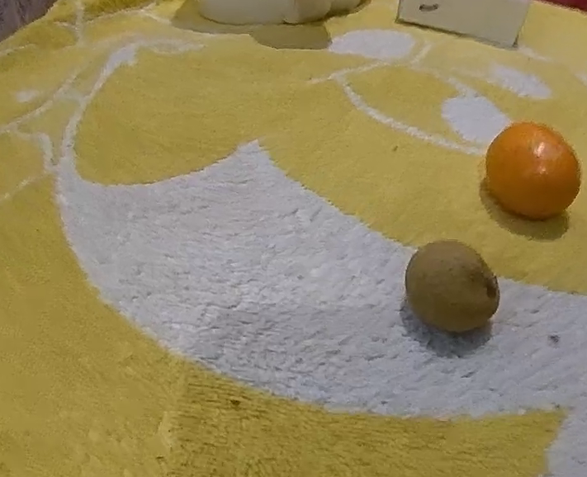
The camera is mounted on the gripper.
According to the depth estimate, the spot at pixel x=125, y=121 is 9.6 in from the camera.
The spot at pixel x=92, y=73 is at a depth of 11.1 in.
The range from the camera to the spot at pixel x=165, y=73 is 10.9 in.
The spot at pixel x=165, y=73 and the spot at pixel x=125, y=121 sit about 2.0 in from each other.
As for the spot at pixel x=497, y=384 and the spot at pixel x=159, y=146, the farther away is the spot at pixel x=159, y=146.
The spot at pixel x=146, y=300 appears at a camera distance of 6.4 in.
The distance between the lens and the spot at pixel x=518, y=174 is 7.1 in.
